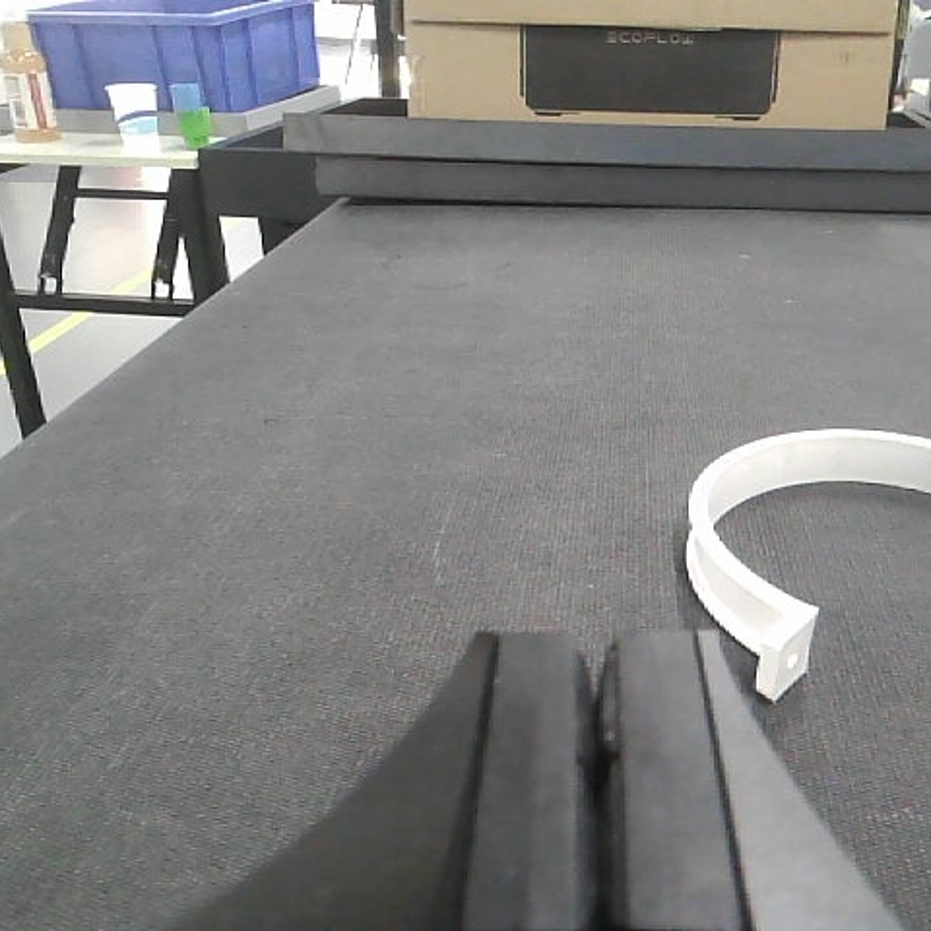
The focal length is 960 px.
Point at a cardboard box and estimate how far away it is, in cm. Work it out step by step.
Position in the image: (674, 63)
Endpoints: (410, 64), (891, 64)
Apparent span = 891 - 410 = 481 px
Physical span ≈ 46.8 cm
Distance = focal length · physical span / apparent span = 960 · 46.8 / 481 = 93.4 cm
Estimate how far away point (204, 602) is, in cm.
36.4
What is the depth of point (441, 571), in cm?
38.2
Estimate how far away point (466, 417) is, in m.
0.514
